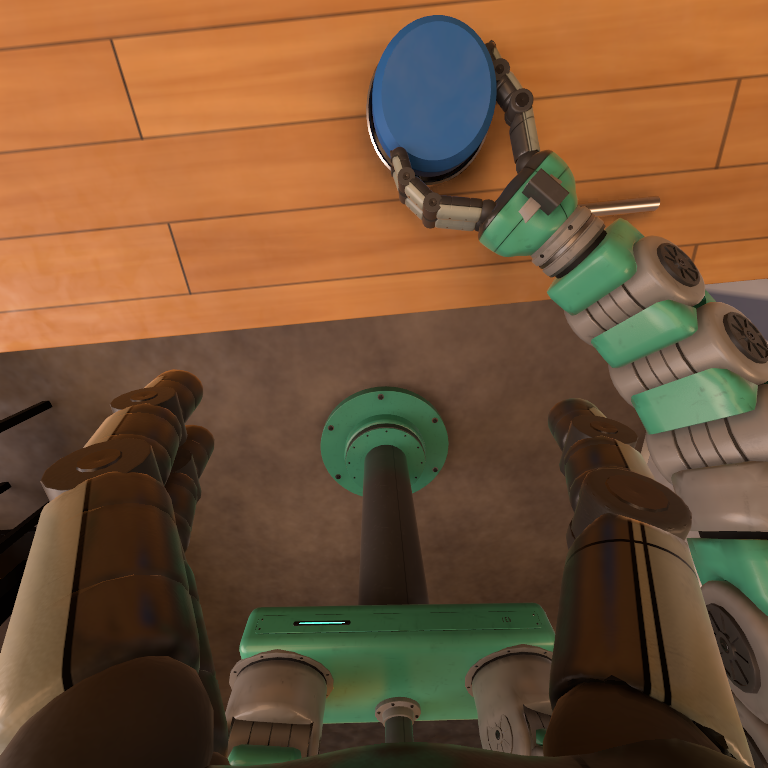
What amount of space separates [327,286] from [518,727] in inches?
27.44

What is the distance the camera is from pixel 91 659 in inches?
1.36

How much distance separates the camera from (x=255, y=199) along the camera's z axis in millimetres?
368

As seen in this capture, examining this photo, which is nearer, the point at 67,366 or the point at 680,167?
the point at 680,167

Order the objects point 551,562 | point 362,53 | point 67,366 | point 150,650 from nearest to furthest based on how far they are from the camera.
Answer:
point 150,650
point 362,53
point 67,366
point 551,562

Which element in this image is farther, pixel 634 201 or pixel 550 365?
pixel 550 365

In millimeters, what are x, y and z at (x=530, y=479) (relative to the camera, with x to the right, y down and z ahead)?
(682, 445, 1512)

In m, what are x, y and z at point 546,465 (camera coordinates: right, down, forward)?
(0.742, 0.372, 1.484)

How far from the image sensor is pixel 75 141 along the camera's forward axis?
0.343m

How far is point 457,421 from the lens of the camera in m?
1.382

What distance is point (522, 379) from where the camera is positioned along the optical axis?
1.315 m

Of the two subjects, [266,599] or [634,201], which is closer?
[634,201]

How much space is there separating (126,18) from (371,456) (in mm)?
1114

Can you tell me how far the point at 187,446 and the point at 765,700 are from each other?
1.192 ft

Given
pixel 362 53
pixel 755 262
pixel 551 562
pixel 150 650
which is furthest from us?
pixel 551 562

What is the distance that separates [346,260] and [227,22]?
0.778 feet

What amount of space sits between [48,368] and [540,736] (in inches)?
70.39

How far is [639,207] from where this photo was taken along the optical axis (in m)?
0.369

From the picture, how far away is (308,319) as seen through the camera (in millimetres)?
422

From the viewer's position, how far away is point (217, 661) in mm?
1976

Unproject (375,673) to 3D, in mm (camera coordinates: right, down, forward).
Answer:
(-15, 522, 586)

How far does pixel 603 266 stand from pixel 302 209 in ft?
1.025

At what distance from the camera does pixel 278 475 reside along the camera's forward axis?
1462 millimetres
